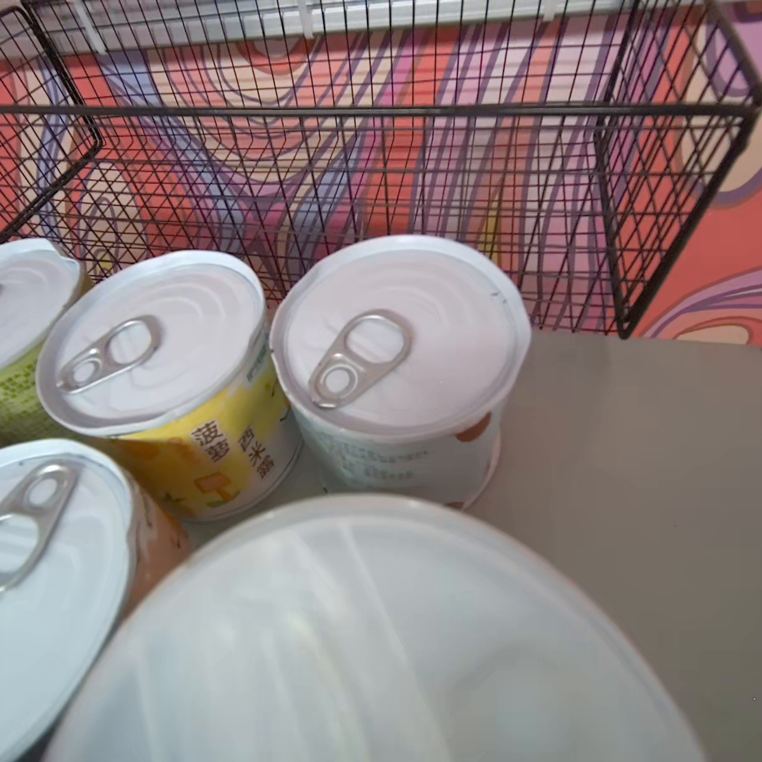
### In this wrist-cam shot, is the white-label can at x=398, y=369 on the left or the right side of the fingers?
Right for the white-label can at x=398, y=369.

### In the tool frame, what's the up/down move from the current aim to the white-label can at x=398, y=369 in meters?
Target offset 0.037 meters up.

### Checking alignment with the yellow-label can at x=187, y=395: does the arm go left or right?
Left, as far as I can tell.

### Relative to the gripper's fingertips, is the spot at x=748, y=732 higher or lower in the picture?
The spot at x=748, y=732 is lower in the picture.

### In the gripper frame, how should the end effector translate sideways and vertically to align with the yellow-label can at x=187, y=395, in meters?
Move 0.045 meters left and 0.028 meters up.

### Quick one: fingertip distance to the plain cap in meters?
Around 0.024 meters, I'd say.

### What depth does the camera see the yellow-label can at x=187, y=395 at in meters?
0.124 meters or so.

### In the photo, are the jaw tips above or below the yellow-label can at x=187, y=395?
The jaw tips appear below the yellow-label can at x=187, y=395 in the photo.

